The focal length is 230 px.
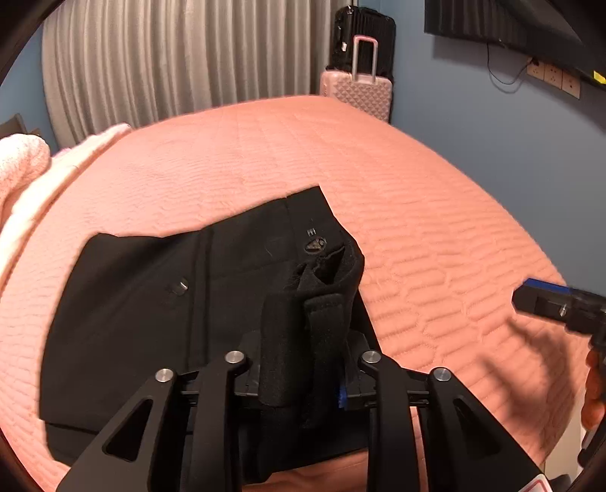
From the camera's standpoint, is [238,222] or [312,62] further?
[312,62]

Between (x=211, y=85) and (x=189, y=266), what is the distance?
5.197ft

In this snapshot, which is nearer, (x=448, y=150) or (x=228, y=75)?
(x=448, y=150)

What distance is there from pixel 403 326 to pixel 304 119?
698mm

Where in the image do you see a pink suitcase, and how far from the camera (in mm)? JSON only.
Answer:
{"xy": [357, 91], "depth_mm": 1150}

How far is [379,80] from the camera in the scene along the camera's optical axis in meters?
1.115

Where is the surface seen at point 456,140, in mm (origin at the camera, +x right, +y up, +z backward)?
(753, 561, -887)

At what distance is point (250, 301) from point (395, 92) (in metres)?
1.608

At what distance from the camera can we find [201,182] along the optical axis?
378 millimetres

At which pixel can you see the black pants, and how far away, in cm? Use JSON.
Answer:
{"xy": [159, 302], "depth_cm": 16.5}

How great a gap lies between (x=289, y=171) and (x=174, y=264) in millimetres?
274

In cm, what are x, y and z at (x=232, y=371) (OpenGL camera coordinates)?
(-2.4, -3.8, -6.8)

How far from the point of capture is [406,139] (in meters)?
0.593

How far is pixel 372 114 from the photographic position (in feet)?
4.180

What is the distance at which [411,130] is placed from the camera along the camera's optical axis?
3.882 ft

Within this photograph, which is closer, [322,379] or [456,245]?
[322,379]

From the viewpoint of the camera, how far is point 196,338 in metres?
0.150

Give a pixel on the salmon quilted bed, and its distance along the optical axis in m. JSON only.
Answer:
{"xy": [416, 212], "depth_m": 0.318}

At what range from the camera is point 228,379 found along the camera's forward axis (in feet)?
0.209

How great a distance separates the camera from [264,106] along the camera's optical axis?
2.861ft
